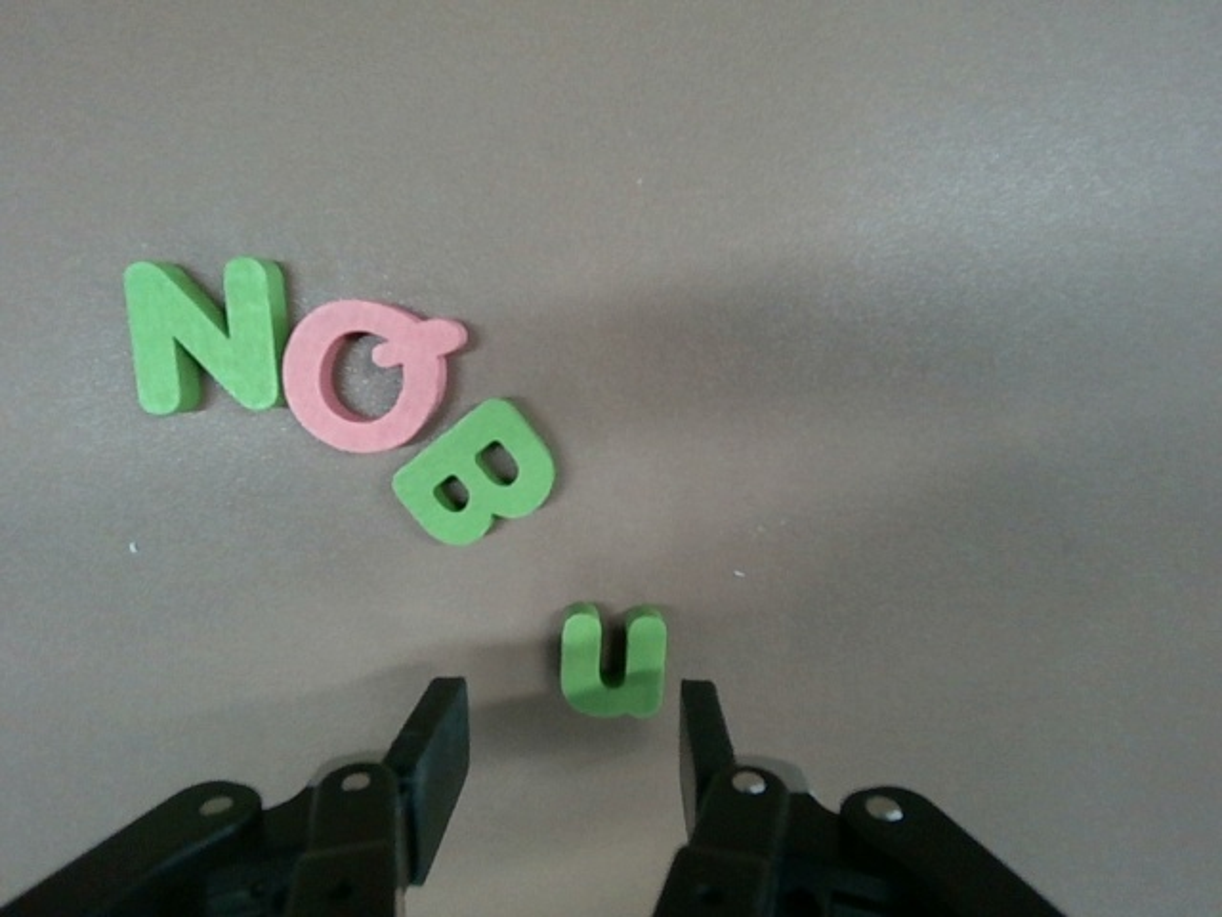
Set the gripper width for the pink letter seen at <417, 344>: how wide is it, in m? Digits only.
0.034
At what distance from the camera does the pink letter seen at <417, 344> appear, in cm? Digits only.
15.3
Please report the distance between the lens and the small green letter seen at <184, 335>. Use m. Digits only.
0.152
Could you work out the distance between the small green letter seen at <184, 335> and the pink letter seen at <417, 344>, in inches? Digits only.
1.9
